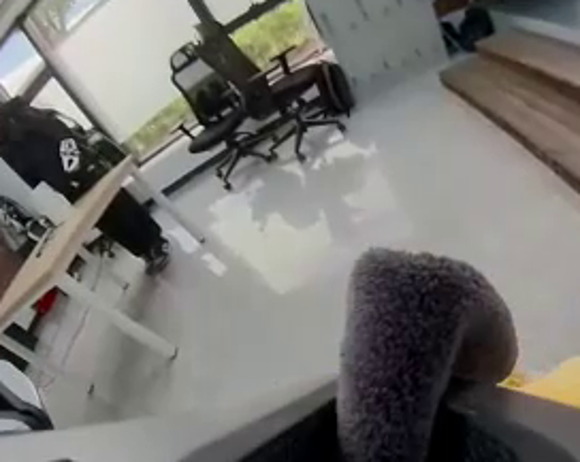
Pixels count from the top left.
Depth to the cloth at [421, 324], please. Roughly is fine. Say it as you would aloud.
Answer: six centimetres
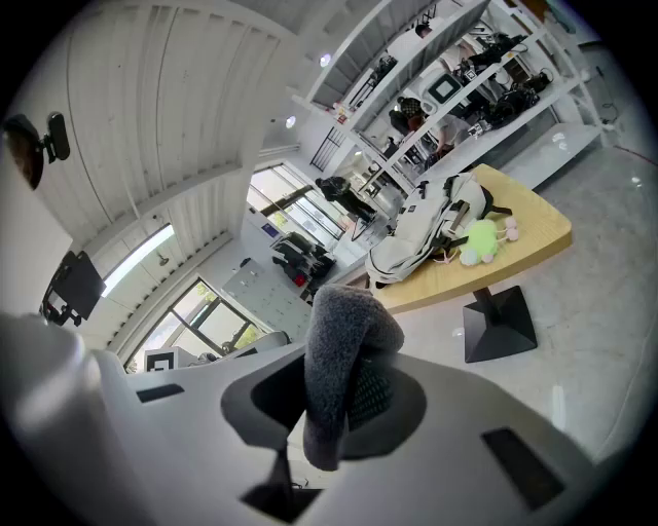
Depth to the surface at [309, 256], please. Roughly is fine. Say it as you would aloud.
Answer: four hundred twelve centimetres
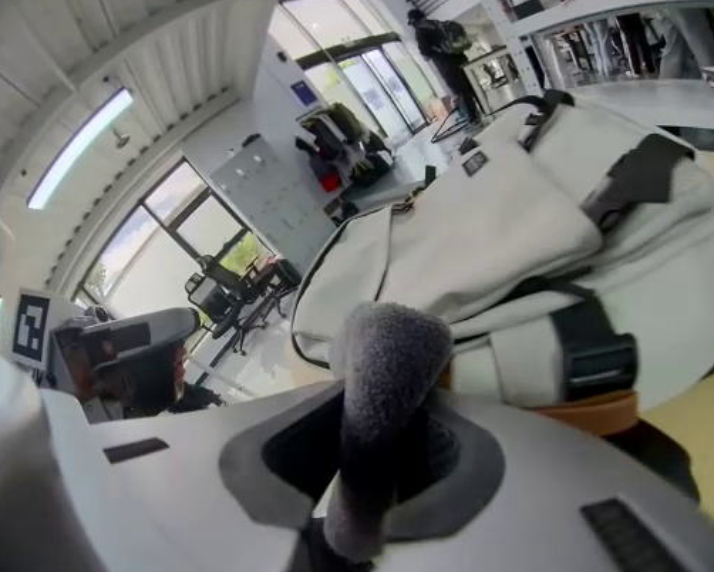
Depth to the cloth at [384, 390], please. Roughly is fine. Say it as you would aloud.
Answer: six centimetres
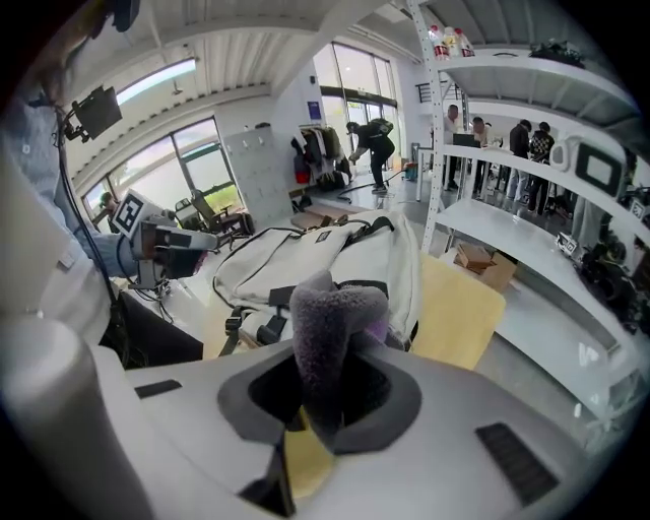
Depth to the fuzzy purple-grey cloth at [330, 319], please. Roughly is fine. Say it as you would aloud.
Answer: six centimetres
